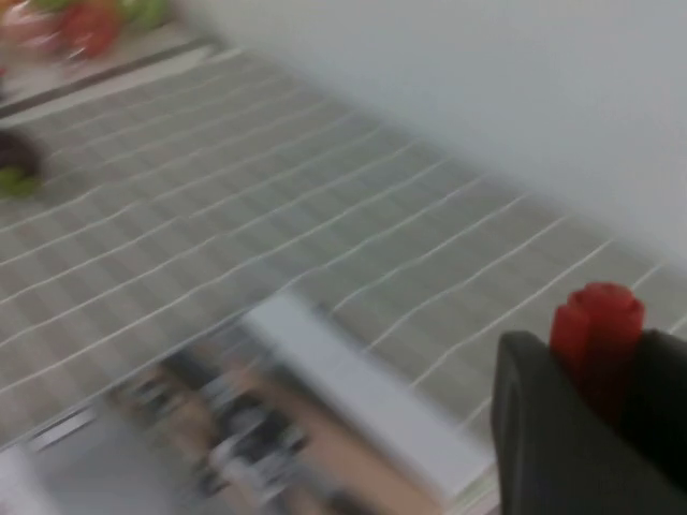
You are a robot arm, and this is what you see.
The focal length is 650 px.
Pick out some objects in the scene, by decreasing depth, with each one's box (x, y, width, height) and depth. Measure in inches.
open cardboard box: [0, 20, 223, 99]; 34.6 in
open cardboard box: [0, 332, 441, 183]; 17.4 in

